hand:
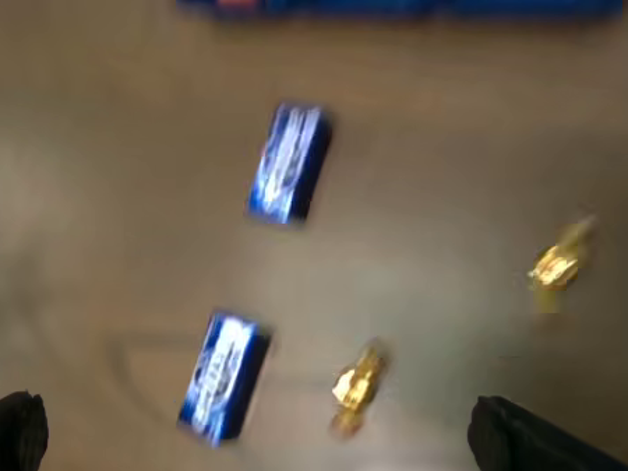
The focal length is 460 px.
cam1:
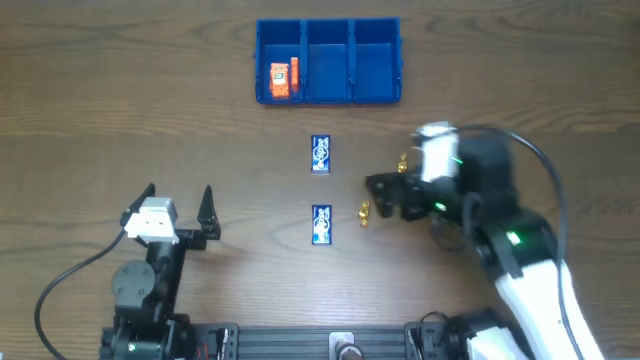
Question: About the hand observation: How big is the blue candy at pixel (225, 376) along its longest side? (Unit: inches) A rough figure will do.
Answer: 3

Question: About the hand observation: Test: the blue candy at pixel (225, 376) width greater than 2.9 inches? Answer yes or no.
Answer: No.

